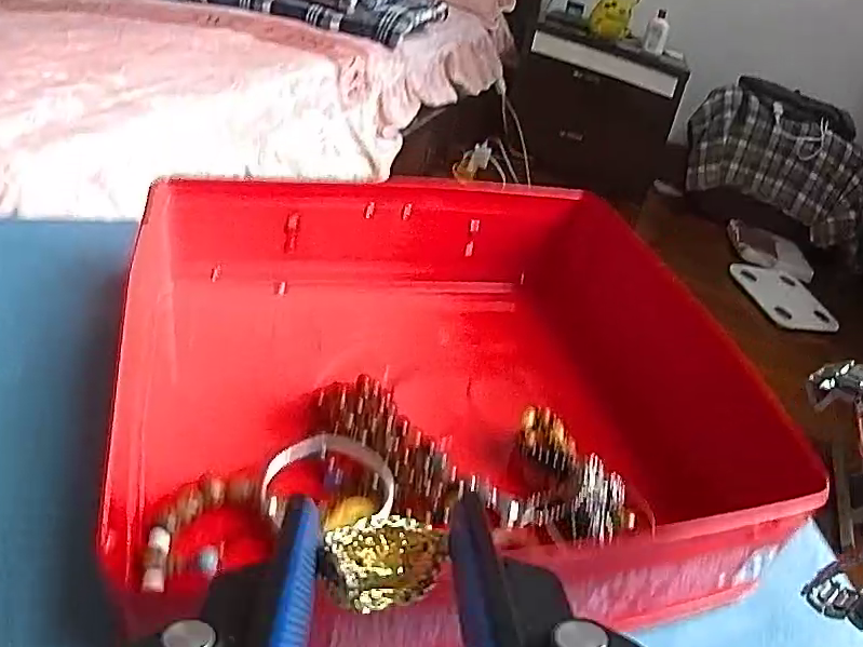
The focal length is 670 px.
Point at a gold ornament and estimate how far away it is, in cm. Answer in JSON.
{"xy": [380, 568], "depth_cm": 12.1}
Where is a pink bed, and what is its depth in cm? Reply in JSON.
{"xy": [56, 102], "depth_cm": 68.0}
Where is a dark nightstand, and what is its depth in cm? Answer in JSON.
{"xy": [607, 80], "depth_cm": 176.8}
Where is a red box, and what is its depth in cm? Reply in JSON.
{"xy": [488, 220], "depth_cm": 36.3}
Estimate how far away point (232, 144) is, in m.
0.842
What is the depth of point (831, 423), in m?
1.231
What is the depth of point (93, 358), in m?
0.296
